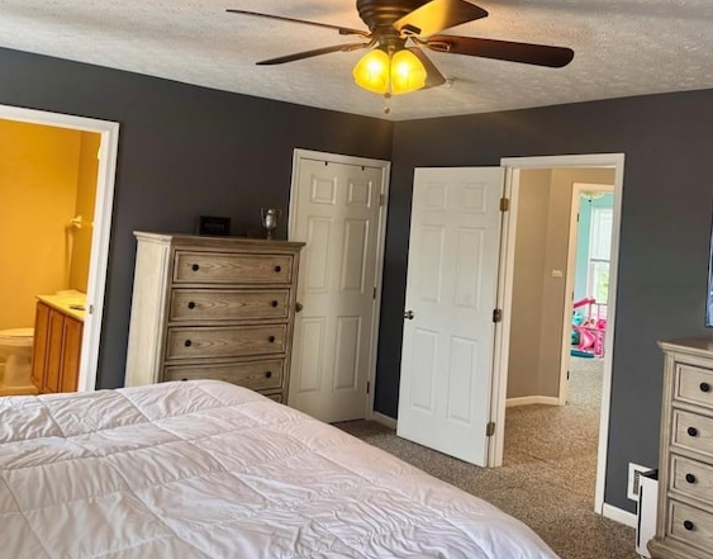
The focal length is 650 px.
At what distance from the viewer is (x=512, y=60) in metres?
2.17

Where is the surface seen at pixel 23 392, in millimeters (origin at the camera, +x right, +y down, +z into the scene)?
(-2782, 941, 5402)

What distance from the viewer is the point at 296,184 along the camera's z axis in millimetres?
4824

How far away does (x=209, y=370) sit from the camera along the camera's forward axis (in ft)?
12.7

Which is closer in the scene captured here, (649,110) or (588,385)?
(649,110)

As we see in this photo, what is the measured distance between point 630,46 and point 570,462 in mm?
2945

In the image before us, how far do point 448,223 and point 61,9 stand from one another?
2.80 meters

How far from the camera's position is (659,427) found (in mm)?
3588

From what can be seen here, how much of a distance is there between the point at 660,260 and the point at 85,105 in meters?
3.45

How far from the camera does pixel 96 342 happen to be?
13.2 ft

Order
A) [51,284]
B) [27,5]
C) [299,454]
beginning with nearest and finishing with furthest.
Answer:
[299,454] → [27,5] → [51,284]

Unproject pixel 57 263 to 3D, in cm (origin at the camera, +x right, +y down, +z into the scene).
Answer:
(-280, -15, 606)

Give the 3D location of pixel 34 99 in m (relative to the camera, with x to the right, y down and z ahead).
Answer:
(-1.85, -1.03, 3.71)

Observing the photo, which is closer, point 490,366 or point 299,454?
point 299,454

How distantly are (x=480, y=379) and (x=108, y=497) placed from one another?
318 centimetres

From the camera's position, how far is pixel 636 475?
3.68 metres

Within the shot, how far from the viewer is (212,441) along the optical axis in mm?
2123

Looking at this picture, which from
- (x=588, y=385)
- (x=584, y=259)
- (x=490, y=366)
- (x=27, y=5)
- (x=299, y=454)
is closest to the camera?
(x=299, y=454)

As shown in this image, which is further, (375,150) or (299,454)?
(375,150)

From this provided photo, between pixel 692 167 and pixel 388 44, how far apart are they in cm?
212

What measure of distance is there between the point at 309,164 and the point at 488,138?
1.32 meters

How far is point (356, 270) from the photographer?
205 inches

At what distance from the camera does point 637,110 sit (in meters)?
3.75
